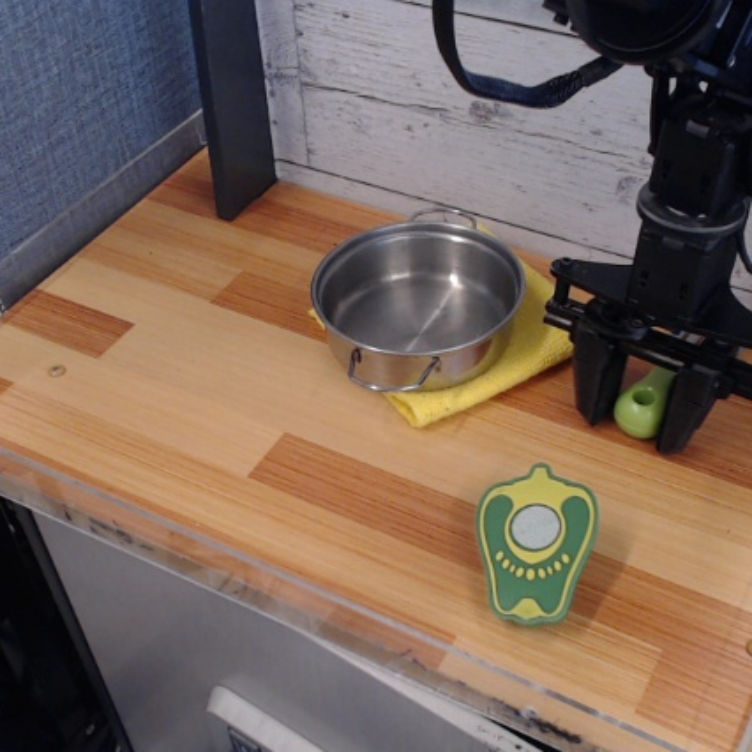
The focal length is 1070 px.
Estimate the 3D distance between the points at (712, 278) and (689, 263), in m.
0.020
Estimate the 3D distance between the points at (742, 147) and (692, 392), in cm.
10.1
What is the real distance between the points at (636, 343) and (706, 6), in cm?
17.6
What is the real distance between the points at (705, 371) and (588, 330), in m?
0.051
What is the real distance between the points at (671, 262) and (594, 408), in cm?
8.6
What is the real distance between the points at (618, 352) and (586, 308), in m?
0.031
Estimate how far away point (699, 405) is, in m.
0.434
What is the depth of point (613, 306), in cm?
44.9
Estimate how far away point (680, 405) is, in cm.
44.0
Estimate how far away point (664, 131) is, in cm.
38.5
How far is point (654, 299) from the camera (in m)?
0.423
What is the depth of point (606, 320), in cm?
44.8
